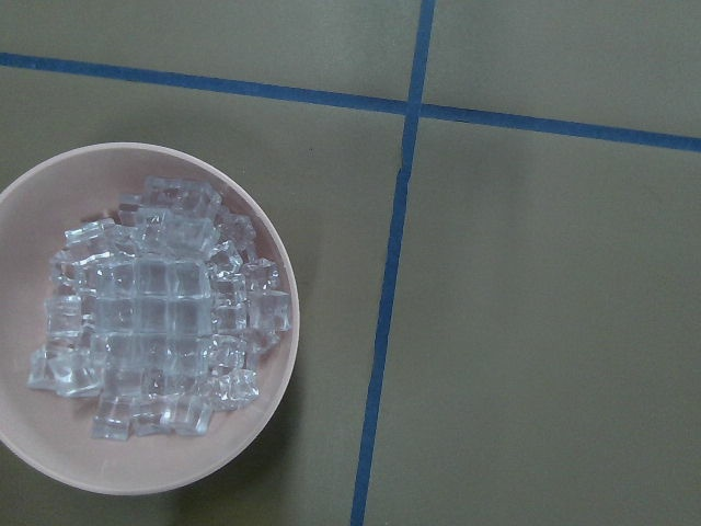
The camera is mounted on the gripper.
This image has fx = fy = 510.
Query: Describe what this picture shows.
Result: A pale pink bowl holding many clear, ice-like cubes sits on a greyish-tan surface crossed by blue lines.
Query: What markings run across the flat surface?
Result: Crossing blue lines
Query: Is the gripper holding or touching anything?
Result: No gripper is visible in the photo, so nothing can be seen being held or touched.
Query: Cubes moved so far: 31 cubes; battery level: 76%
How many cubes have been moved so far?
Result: 31 cubes
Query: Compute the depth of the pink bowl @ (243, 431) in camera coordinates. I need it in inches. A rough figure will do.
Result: 12 inches
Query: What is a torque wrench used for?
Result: It is used to tighten a bolt or nut to a set torque.
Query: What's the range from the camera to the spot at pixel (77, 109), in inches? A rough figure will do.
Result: 15 inches
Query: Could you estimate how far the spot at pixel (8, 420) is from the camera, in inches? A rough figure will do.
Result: 12 inches
